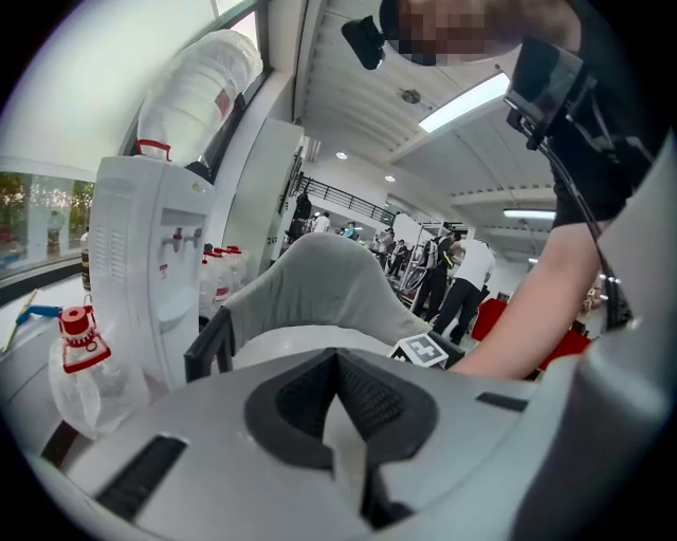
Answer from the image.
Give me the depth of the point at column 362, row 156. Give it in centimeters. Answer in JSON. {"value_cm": 260}
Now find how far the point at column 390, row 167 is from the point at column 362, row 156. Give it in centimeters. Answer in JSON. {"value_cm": 63}
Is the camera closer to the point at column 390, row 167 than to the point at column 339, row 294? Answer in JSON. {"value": false}
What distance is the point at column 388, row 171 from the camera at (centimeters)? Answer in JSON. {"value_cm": 280}
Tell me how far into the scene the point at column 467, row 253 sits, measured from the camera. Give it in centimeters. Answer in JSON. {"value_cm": 164}
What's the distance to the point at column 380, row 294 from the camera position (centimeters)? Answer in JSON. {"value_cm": 47}
